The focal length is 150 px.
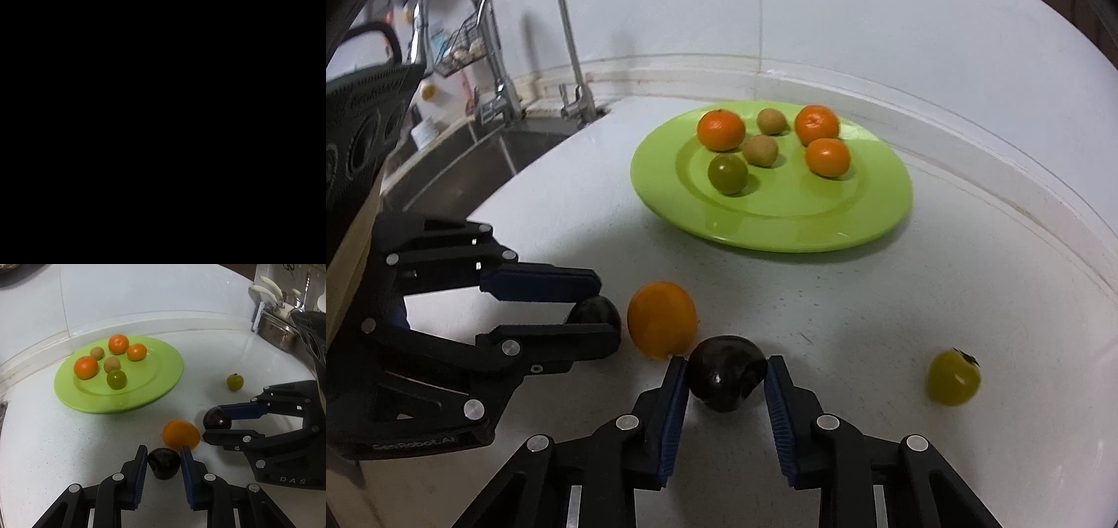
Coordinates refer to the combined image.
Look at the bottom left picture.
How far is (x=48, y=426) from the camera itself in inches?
6.20

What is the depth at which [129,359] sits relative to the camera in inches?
10.03

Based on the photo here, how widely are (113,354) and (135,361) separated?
5.3 centimetres

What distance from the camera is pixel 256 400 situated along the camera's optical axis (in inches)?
5.24

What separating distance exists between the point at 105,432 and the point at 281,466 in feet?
0.566

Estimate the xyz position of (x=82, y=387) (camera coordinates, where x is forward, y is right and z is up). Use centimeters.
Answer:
(20.2, -12.2, 1.5)

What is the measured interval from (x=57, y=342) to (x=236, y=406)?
14.13 inches

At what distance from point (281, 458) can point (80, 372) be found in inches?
10.15

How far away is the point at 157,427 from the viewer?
170mm

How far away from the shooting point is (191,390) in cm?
22.1

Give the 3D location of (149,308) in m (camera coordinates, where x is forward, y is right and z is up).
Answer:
(0.335, -0.034, 0.227)

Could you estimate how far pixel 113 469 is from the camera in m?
0.130

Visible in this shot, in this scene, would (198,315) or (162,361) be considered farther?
(198,315)

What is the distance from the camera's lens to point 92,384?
0.688 ft

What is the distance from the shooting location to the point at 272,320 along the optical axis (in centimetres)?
43.7

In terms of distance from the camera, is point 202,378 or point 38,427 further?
point 202,378

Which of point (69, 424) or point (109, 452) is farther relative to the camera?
point (69, 424)
